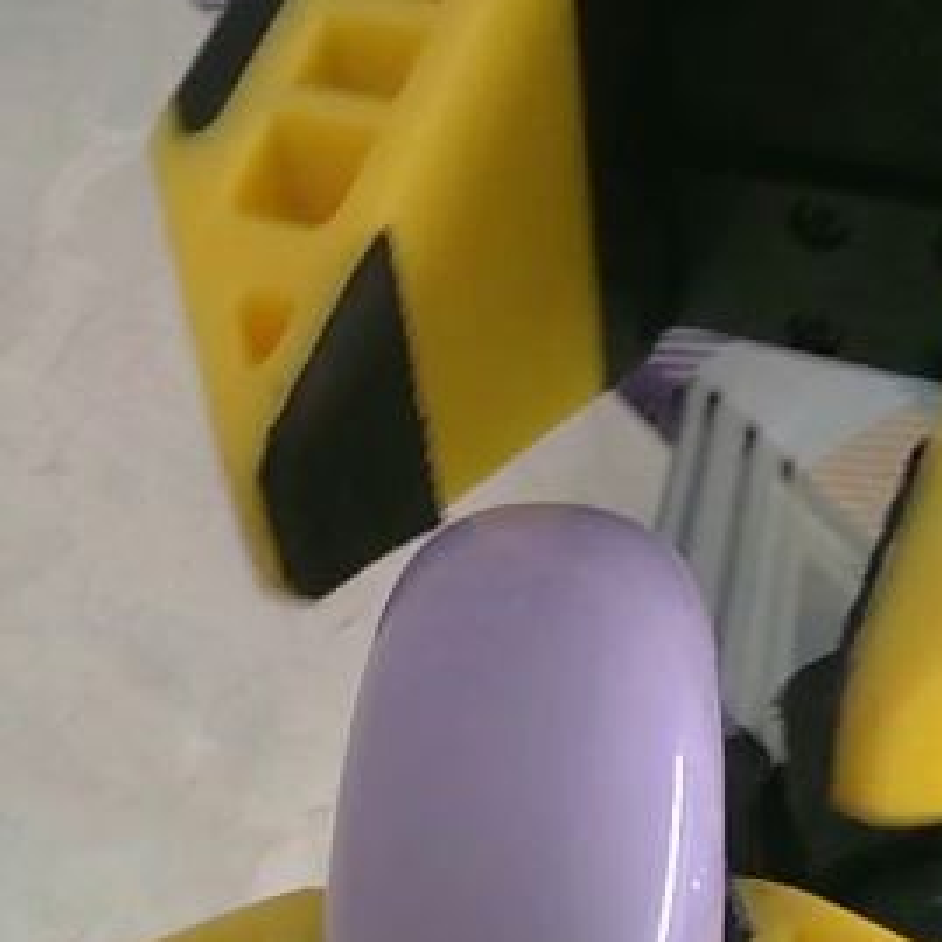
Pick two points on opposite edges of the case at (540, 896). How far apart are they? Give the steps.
True size ≈ 1.9 cm
Edge pixels: (327, 896), (726, 896)
Apparent size = 726 - 327 = 399 px
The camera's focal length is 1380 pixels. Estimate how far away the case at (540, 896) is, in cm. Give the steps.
Depth = focal length * true size / apparent size = 1380 * 1.9 / 399 = 6.6 cm
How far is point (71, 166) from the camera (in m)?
0.498
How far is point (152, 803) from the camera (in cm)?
38.5
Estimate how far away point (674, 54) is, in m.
0.148
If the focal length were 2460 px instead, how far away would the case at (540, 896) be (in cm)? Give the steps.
Depth = focal length * true size / apparent size = 2460 * 1.9 / 399 = 11.7 cm
